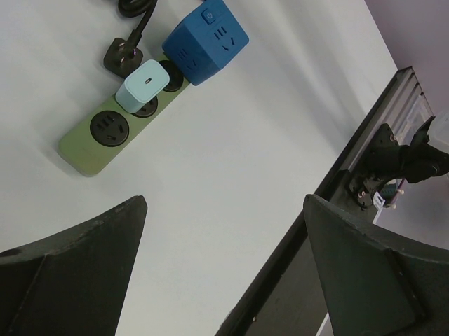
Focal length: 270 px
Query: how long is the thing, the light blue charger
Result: approximately 59 mm
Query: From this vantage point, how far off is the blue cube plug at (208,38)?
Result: approximately 272 mm
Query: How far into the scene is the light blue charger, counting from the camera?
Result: approximately 251 mm
